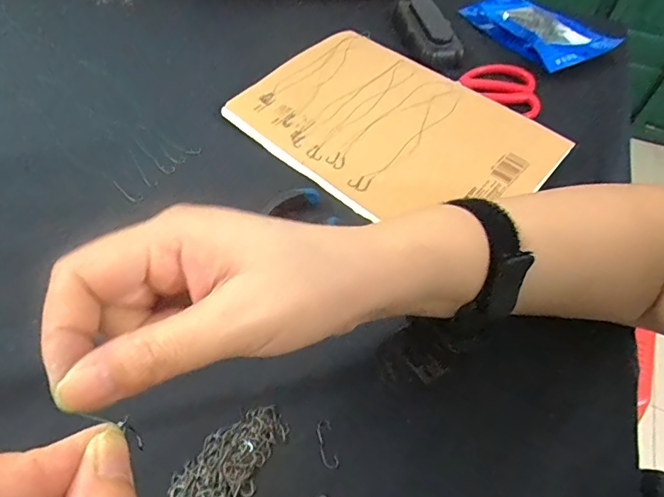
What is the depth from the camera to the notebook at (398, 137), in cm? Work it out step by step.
Opposite edges: (223, 107), (573, 146)
True size across the line of sight ≈ 31.3 cm
Apparent size = sqrt((573 - 223)^2 + (146 - 107)^2) = 352 px
Focal length ≈ 470 px
Depth = focal length * true size / apparent size = 470 * 31.3 / 352 = 41.8 cm
